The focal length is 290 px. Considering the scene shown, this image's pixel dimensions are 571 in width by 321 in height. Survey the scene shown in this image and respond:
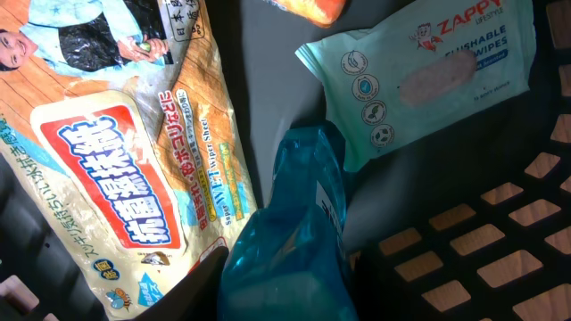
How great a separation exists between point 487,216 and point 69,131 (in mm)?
230

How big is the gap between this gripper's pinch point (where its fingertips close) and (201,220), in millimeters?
84

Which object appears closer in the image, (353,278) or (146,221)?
(353,278)

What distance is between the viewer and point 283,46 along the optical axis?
0.555 feet

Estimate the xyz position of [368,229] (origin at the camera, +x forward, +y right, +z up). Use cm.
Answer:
(19.9, 5.6, -4.7)

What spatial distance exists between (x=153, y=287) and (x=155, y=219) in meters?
0.049

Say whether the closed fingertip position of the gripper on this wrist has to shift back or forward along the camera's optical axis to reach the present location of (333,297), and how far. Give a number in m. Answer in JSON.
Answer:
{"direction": "back", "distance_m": 0.028}

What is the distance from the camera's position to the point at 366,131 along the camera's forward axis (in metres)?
0.169

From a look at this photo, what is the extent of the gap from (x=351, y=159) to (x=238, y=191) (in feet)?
0.239

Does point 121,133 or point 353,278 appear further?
point 121,133

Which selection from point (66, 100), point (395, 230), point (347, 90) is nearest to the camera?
point (66, 100)

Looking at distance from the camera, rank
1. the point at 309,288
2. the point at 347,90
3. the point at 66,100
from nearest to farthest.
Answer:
the point at 309,288
the point at 66,100
the point at 347,90

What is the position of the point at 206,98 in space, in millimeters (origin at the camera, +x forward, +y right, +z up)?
(150, -42, 32)

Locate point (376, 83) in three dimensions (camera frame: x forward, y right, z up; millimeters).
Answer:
(158, 48, 43)

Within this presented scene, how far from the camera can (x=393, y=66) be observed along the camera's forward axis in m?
0.156

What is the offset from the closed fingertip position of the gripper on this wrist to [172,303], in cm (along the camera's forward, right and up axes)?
(-3.5, -2.3, 0.4)

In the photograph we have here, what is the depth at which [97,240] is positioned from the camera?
0.170 metres

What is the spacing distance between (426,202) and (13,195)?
10.74 inches

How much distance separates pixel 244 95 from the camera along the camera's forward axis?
17.6 centimetres

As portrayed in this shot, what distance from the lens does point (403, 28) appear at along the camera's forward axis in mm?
152

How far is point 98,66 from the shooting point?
127 mm

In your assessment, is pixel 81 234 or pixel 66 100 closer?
pixel 66 100

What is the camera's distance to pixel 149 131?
14.1cm

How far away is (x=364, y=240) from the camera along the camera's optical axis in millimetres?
201

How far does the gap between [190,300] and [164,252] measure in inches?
4.63

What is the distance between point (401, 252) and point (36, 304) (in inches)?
9.46

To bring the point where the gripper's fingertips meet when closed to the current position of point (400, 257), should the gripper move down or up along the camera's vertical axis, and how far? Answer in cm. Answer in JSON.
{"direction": "down", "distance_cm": 2.5}
